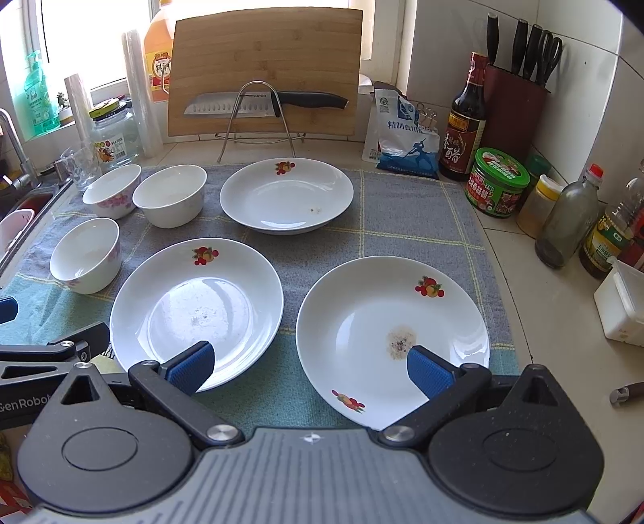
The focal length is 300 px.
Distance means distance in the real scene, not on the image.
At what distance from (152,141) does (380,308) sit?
570mm

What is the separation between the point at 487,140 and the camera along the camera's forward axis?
0.430 meters

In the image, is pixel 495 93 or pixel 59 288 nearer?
pixel 59 288

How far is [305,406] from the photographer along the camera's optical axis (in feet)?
0.787

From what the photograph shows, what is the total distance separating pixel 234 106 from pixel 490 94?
44.3 cm

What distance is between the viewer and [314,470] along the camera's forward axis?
0.149 feet

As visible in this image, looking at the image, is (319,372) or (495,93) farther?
(495,93)

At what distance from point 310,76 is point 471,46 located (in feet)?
1.050

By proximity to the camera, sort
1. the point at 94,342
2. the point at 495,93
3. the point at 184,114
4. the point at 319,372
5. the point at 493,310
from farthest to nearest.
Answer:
the point at 184,114 → the point at 495,93 → the point at 493,310 → the point at 319,372 → the point at 94,342

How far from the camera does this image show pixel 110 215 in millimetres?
376

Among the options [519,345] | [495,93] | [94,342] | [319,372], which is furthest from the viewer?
[495,93]

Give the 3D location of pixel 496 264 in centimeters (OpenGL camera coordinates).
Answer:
(25.0, 1.7, -35.6)

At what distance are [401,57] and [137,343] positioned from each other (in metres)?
0.679

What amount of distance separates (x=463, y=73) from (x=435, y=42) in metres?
0.084

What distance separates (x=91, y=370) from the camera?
2.80 inches

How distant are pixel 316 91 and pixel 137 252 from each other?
0.381m

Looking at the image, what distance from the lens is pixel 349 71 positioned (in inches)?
16.65

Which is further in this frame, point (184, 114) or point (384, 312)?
point (184, 114)

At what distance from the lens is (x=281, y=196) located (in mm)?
426

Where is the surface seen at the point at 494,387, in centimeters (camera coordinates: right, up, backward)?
(5.7, -3.5, -7.7)

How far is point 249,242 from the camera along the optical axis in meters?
0.369

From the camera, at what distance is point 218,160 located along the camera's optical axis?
0.506m

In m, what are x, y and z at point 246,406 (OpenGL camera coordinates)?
(-0.057, -0.112, -0.237)
